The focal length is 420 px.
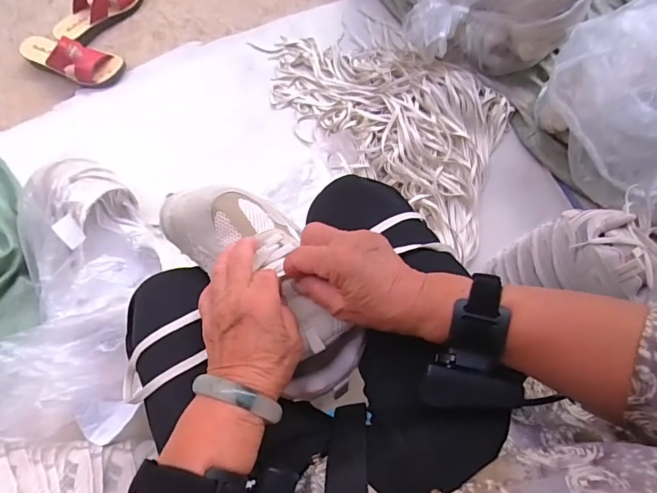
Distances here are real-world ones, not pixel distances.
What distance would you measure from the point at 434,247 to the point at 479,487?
0.225 metres

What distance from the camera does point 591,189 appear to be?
2.805 feet

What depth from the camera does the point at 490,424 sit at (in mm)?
306

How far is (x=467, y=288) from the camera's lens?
29.6cm

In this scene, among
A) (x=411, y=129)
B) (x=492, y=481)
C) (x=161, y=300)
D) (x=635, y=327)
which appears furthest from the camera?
(x=411, y=129)

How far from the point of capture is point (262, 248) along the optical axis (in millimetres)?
386

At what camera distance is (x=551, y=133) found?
2.920 feet

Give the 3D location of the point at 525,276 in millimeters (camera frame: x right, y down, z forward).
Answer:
(302, 45, 645)

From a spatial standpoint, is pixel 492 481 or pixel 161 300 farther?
pixel 161 300

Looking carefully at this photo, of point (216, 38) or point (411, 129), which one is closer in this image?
point (411, 129)

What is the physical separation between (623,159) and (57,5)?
4.296 ft

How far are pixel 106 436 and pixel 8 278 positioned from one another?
1.197 feet

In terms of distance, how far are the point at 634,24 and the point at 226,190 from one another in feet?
2.644

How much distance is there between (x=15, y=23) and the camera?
101.1 centimetres

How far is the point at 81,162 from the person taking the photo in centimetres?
74.9

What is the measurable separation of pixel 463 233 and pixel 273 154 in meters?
0.425

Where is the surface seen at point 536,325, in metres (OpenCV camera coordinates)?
(0.136, 0.052, 0.275)

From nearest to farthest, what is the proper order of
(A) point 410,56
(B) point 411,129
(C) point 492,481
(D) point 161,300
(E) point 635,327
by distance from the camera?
(C) point 492,481 < (E) point 635,327 < (D) point 161,300 < (B) point 411,129 < (A) point 410,56

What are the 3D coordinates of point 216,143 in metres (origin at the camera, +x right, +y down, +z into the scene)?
(-0.243, -0.224, 0.914)

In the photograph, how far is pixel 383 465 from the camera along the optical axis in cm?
29.5

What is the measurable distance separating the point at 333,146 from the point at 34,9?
0.821 meters

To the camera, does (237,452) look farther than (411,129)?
No

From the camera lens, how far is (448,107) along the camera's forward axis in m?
0.880
